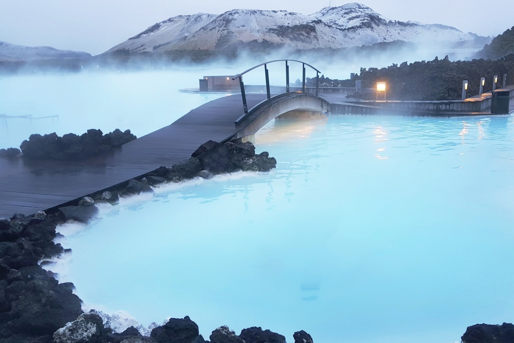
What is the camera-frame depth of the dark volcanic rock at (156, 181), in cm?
762.1
